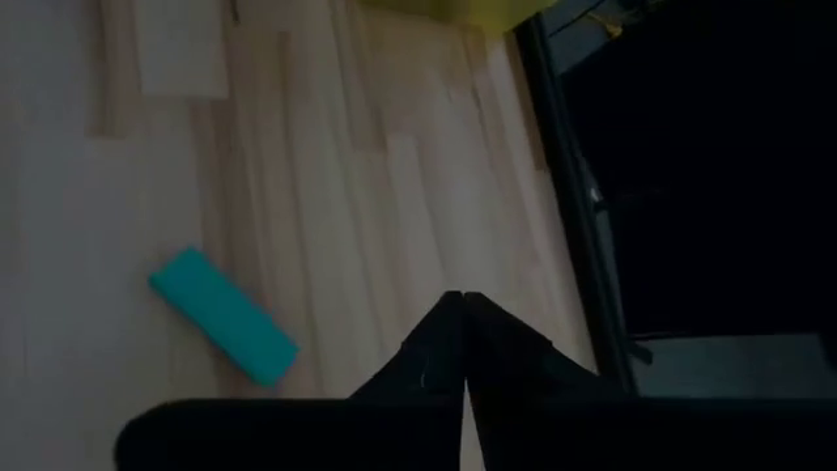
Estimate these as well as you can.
Q1. From the image, estimate how long the cyan block at (222, 317) really is.
[A] 3.0 inches
[B] 1.4 inches
A1. [A] 3.0 inches

Q2. What's the distance from my viewpoint to the cyan block at (222, 317)?
[A] 16.8 inches
[B] 7.9 inches
A2. [B] 7.9 inches

